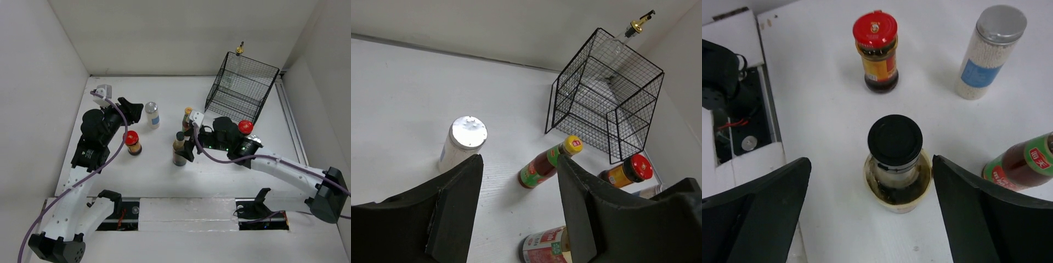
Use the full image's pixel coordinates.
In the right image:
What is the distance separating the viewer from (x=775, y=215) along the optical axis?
99mm

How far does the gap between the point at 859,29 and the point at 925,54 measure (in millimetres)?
183

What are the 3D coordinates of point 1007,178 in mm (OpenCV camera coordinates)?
(158, 56, 265)

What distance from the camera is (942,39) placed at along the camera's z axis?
0.452m

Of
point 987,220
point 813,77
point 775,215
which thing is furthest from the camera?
point 813,77

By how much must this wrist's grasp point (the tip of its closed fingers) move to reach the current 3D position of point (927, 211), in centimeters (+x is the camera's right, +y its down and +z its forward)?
(8.0, 10.0, 18.0)

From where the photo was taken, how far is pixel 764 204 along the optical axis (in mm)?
90

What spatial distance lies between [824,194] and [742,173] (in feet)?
0.527

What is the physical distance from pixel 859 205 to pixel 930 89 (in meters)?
0.243

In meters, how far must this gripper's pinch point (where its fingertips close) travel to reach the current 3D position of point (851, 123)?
0.257

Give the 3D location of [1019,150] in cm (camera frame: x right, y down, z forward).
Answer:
(15.7, 1.9, 23.8)

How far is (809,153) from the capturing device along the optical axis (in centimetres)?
38.7

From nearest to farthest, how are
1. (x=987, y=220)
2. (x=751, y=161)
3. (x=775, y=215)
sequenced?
(x=987, y=220) → (x=775, y=215) → (x=751, y=161)

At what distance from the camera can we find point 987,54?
0.959 feet

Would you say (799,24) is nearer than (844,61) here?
No

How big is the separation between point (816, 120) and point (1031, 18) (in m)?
0.491

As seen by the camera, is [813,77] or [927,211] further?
[813,77]

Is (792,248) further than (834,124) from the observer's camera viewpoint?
No

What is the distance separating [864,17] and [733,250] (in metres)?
0.322

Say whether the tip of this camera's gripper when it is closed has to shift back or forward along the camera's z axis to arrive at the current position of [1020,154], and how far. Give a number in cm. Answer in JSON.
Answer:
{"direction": "forward", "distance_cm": 8.6}

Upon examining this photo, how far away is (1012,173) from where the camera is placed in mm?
251

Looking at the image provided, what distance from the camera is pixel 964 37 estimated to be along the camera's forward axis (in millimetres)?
448

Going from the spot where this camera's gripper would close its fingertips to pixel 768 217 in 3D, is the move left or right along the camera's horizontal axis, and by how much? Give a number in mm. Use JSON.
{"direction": "left", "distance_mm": 42}

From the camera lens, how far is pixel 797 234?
13.21 inches

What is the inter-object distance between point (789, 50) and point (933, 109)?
1.138 ft

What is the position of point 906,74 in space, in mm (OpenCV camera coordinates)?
(55, -117, 429)

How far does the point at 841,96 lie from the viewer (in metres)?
0.425
